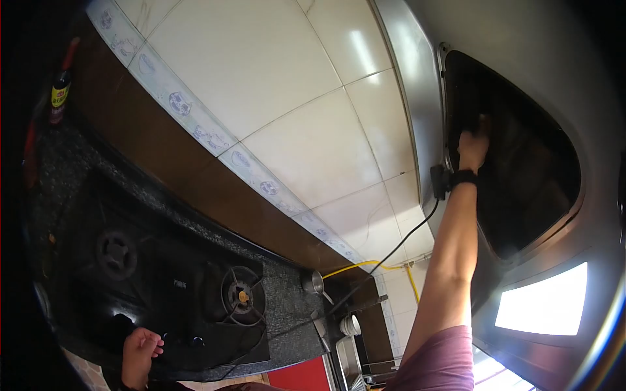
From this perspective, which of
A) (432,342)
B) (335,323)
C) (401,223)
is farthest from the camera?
(335,323)

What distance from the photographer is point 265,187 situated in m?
0.535

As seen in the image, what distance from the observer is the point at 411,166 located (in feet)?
1.839

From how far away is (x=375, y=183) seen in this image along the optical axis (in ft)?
1.972

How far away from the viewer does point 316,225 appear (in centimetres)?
74.8

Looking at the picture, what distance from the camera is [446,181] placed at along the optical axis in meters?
0.344

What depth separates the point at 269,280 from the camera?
2.830 ft

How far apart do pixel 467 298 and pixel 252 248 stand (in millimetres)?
846

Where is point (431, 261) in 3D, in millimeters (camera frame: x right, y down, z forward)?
(179, 111, 304)

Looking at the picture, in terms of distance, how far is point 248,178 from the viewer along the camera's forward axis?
49.9cm

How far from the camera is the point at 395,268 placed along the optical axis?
4.769 feet

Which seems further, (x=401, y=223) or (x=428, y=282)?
(x=401, y=223)

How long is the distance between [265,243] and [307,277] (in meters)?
0.388

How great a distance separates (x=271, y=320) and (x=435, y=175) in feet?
2.741

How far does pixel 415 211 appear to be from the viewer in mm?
780

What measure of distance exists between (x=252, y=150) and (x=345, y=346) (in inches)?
68.37

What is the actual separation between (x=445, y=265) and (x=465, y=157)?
8.31 inches

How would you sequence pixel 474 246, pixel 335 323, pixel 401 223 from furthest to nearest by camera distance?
1. pixel 335 323
2. pixel 401 223
3. pixel 474 246

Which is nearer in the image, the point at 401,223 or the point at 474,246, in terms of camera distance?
the point at 474,246

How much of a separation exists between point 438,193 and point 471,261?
0.503ft

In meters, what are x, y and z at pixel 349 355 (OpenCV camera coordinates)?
(0.180, 1.373, 1.344)

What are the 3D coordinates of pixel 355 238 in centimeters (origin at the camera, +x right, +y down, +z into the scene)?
(12.0, 18.3, 89.5)
